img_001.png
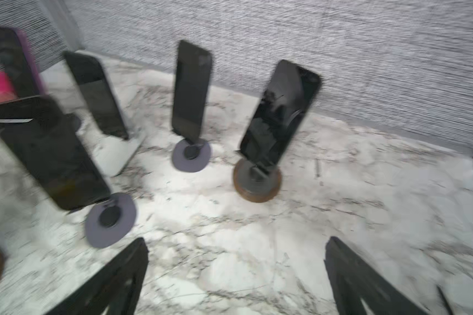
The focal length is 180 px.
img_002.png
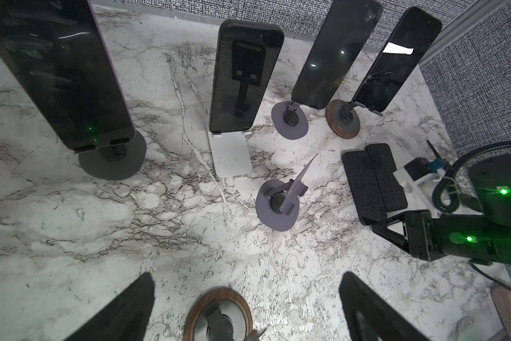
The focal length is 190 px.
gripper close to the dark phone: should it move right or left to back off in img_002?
Left
